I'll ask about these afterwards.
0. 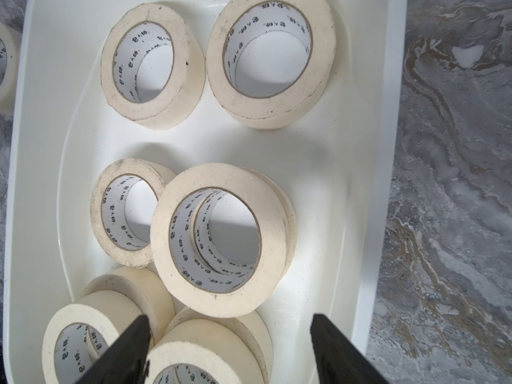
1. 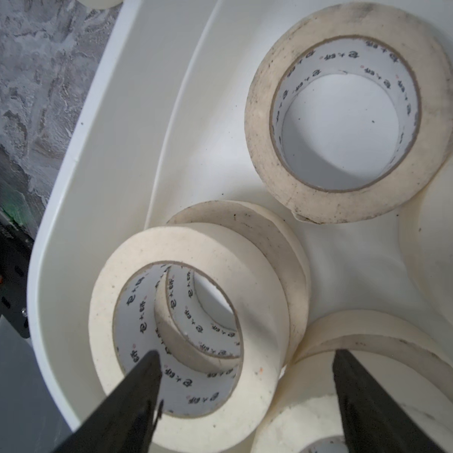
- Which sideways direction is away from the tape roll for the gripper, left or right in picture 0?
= right
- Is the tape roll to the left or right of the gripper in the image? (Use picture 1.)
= right
